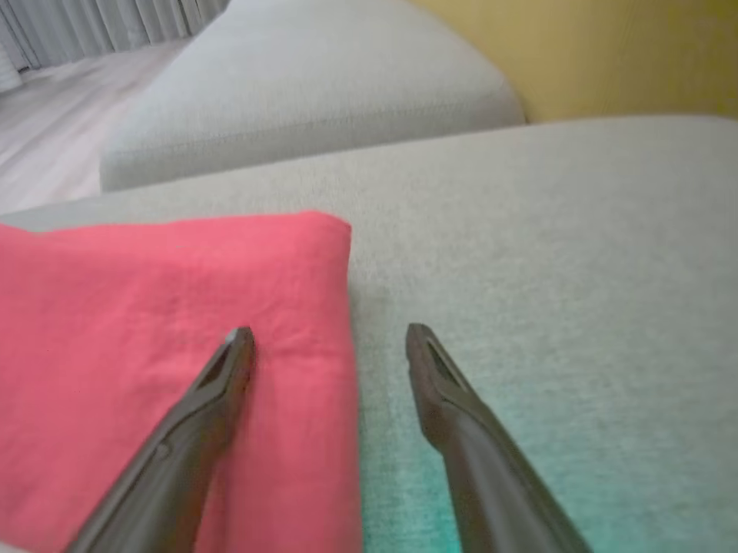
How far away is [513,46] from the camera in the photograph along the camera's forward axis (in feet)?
1.80

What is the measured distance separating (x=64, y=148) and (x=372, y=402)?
184.5 centimetres

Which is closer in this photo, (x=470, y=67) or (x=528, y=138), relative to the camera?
(x=528, y=138)

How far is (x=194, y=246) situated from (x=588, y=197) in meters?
0.19

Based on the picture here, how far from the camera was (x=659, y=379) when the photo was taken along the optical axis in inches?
4.93

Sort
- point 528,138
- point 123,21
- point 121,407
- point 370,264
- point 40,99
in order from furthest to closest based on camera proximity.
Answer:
1. point 123,21
2. point 40,99
3. point 528,138
4. point 370,264
5. point 121,407

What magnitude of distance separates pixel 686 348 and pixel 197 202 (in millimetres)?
250

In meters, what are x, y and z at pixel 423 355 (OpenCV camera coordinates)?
(0.013, 0.020, 0.095)

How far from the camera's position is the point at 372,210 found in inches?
8.23

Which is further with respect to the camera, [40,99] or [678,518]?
[40,99]

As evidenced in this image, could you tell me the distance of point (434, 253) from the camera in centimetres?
17.6

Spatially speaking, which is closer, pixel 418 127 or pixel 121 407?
pixel 121 407

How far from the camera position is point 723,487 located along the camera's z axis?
10.0 centimetres

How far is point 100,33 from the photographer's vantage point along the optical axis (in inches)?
109.17

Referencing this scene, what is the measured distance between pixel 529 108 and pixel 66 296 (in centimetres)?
55.0

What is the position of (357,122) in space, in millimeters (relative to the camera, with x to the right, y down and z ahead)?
(-14, -177, 452)

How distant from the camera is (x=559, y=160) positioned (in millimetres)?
251

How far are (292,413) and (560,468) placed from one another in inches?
2.95

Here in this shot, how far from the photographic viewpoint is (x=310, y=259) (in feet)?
0.40

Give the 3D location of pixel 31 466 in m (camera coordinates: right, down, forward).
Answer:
(-0.082, 0.046, 0.078)

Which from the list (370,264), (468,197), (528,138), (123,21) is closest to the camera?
(370,264)

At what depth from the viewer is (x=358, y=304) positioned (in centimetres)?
15.2

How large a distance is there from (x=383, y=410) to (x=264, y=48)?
0.66 meters
